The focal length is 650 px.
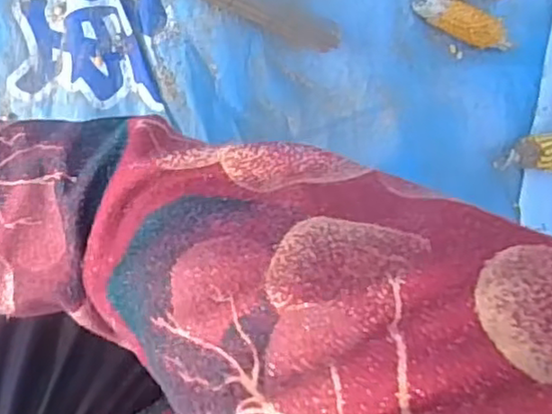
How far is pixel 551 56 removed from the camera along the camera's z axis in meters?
0.859

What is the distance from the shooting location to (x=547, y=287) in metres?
0.183

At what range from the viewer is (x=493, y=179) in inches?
34.65

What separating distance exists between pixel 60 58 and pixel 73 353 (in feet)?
1.280

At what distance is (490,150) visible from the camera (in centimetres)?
87.1

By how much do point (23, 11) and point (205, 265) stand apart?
51.7 centimetres

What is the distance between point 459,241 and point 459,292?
0.085ft

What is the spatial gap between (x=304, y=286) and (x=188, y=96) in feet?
1.758

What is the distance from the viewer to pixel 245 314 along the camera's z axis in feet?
0.666

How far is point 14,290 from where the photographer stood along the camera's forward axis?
270mm

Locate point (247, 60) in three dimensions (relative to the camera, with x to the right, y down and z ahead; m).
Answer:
(-0.035, -0.169, 0.732)

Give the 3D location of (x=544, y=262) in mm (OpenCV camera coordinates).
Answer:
(70, 13, 194)

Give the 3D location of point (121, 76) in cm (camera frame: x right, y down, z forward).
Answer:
(-16.9, -14.2, 67.3)

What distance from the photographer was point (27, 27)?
2.056 ft

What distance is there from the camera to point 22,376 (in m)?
0.348

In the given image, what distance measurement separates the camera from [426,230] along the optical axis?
218 mm
